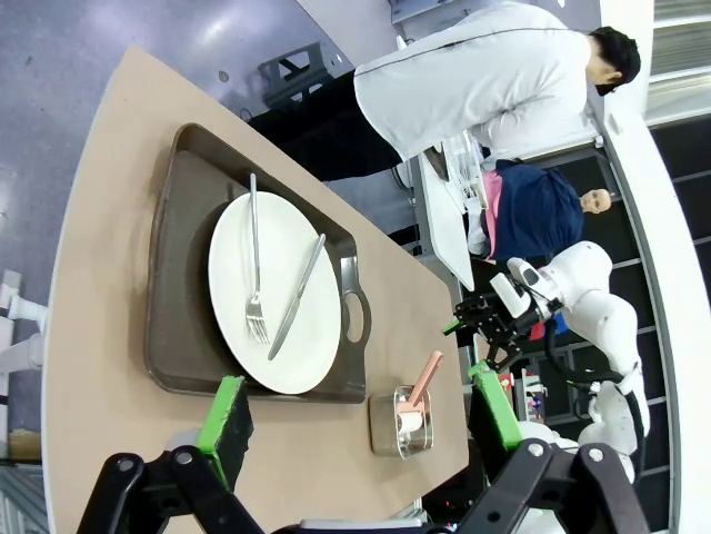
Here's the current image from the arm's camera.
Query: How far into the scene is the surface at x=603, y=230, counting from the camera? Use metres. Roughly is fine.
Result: 4.18 metres.
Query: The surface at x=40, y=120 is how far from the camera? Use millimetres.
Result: 928 millimetres.
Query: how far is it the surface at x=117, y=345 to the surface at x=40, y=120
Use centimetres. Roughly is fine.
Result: 114 centimetres.
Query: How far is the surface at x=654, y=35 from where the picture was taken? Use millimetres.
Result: 2670 millimetres.
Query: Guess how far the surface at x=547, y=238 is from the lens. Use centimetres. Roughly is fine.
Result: 217 centimetres.
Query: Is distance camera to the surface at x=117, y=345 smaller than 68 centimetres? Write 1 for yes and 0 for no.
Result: 1
